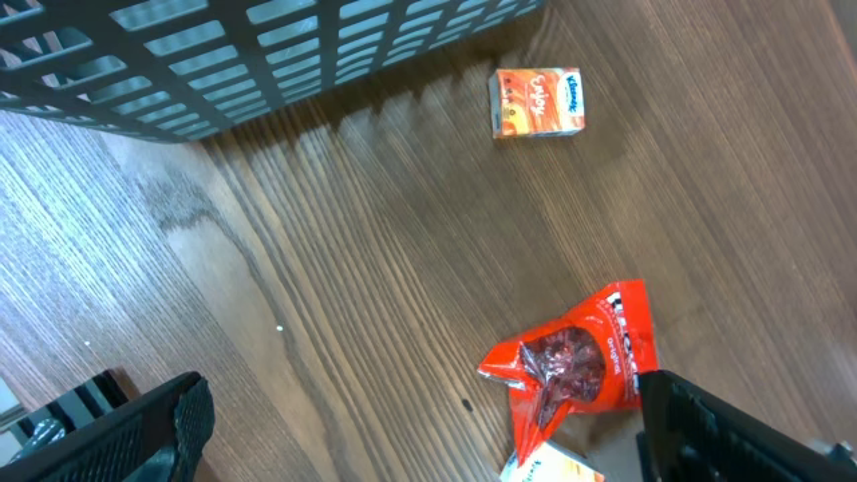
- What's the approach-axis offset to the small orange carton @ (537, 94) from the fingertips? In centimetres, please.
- 29.7 centimetres
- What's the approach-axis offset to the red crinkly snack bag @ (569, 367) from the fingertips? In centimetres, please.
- 19.0 centimetres
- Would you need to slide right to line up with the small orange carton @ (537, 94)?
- yes
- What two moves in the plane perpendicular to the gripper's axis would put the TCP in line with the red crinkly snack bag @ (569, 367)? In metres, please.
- right: 0.110 metres / down: 0.164 metres
